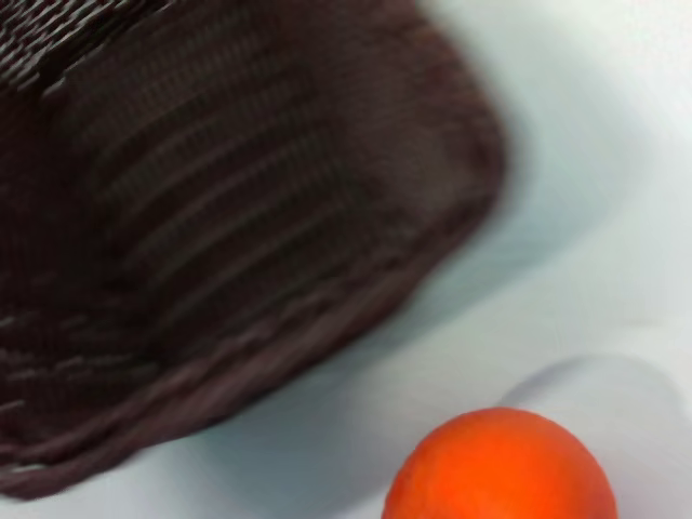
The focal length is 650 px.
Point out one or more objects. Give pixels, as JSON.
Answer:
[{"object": "orange", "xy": [500, 466]}]

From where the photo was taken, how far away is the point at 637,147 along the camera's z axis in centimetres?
29.7
